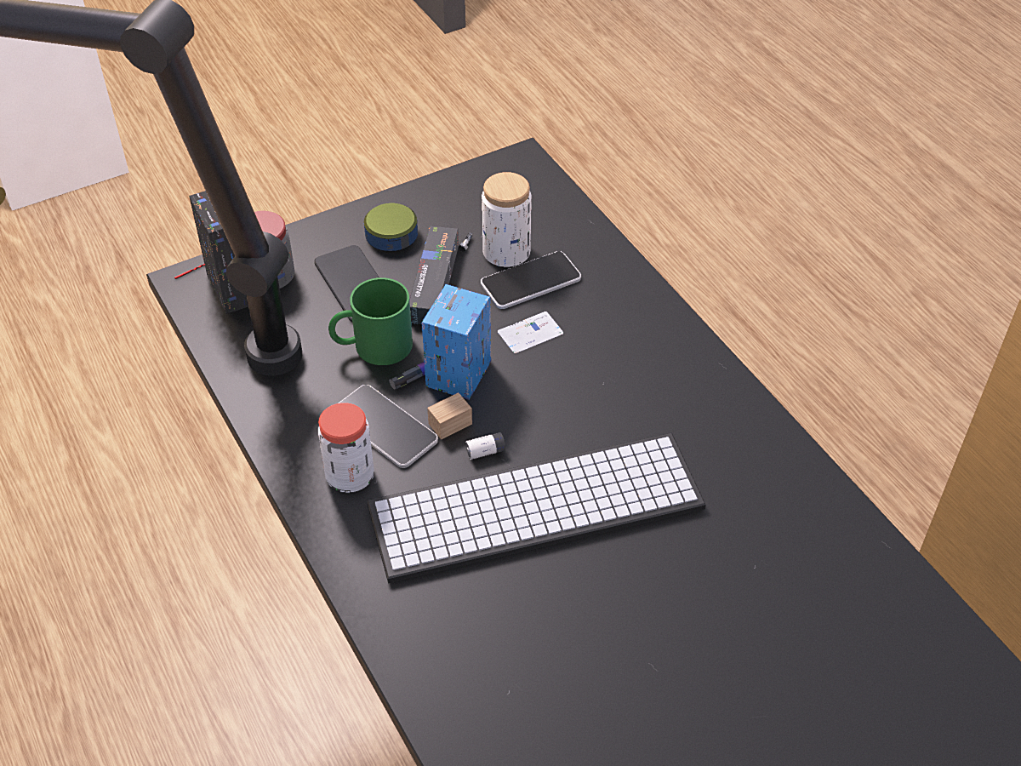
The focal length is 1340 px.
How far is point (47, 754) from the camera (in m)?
2.540
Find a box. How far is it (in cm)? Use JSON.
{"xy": [433, 270], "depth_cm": 205.7}
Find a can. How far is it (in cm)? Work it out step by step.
Location: (390, 227)
Edge pixels: (364, 227), (417, 227)
Span in the image = 417 - 364 = 53 px
True span ~ 8.3 cm
Distance from the camera = focal length * true span / span in the image = 1340 * 8.3 / 53 = 209.8 cm
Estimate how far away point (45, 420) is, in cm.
309.4
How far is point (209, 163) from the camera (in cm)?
170.2
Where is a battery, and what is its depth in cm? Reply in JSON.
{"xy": [485, 445], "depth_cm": 184.1}
